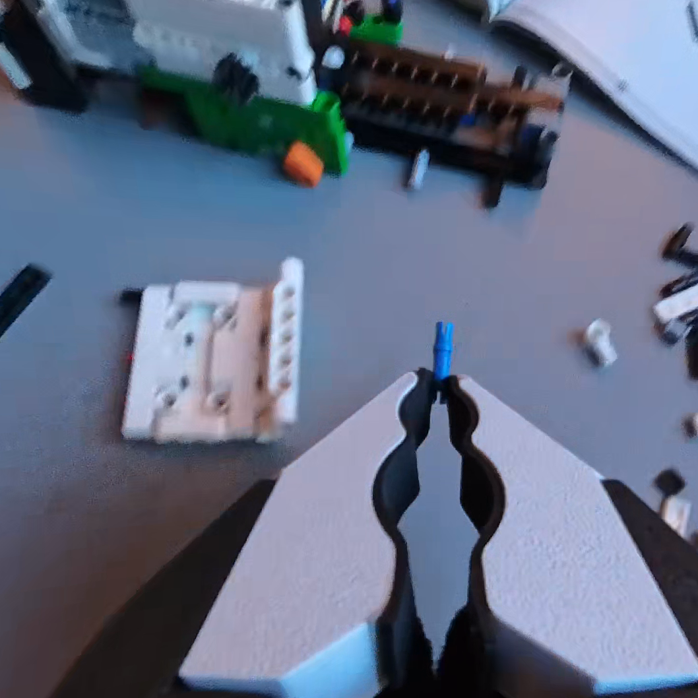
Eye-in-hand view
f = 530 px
Q: Along the optical axis, what's the offset from the spot at x=527, y=527 to the spot at x=355, y=157?
1) 6.2 in
2) 13.2 in
3) 1.4 in
4) 3.0 in
A: 1
Q: what depth is the spot at x=262, y=86 at
1) 8.0 in
2) 13.1 in
A: 1
Q: The spot at x=89, y=2: more than 10 in from the lens or not?
1) No
2) Yes
A: 1
Q: From where this photo was taken, how far away is the spot at x=68, y=404?
1) 7.8 in
2) 13.9 in
3) 24.6 in
4) 43.5 in
A: 1
